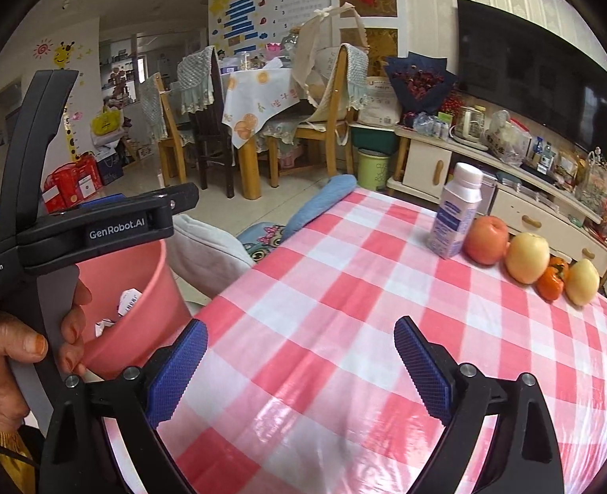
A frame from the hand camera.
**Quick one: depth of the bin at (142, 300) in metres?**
It's about 0.192 m away.

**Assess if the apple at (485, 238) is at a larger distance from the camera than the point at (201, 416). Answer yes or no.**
yes

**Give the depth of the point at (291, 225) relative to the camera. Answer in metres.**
Roughly 0.389 m.

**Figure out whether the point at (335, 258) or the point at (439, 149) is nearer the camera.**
It looks like the point at (335, 258) is nearer.

